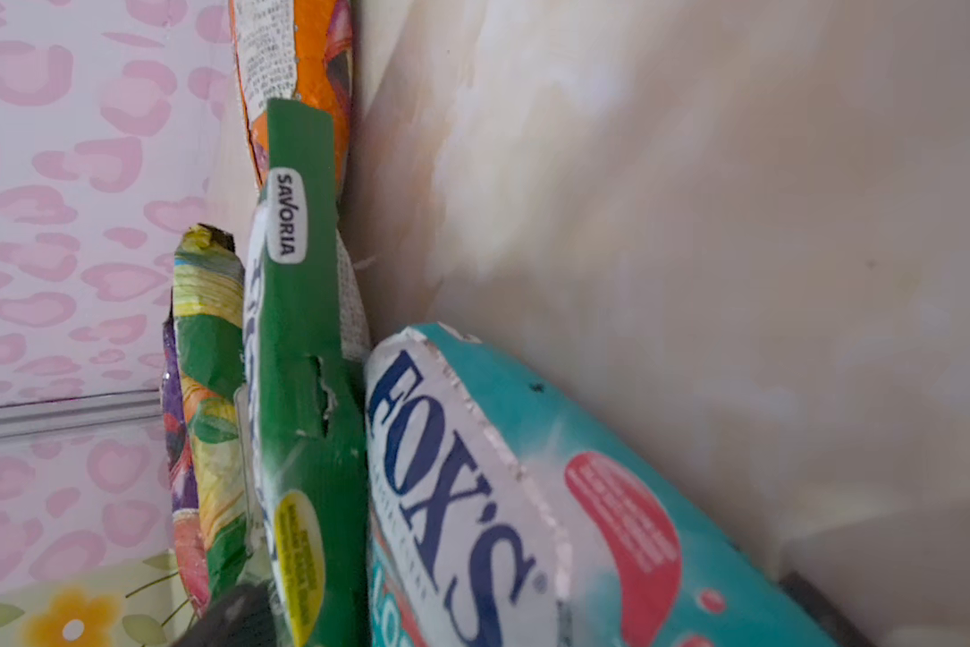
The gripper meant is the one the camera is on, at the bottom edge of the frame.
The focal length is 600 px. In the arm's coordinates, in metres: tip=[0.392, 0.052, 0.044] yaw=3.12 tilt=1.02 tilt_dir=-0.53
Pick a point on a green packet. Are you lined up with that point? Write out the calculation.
Green packet: pixel (303, 326)
Going straight down, the gripper lands at: (518, 618)
Offset right in the image: about -0.073 m
Offset up in the image: about 0.036 m
Image right, in the arm's axes = (cos(yaw), sin(yaw)) = (cos(3.12), sin(3.12)) = (-1.000, 0.022)
Image up, in the arm's axes = (-sin(yaw), cos(yaw)) = (-0.022, -1.000)
Move = offset right * image right + offset up * image up = -0.073 * (-1.000, 0.022) + 0.036 * (-0.022, -1.000) = (0.072, -0.038) m
New position = tip + move = (0.392, 0.052) + (0.072, -0.038) = (0.464, 0.014) m
Distance to move = sqrt(0.072^2 + (-0.038)^2) = 0.081 m
Lined up (within 0.02 m)? 0.081 >= 0.02, so no
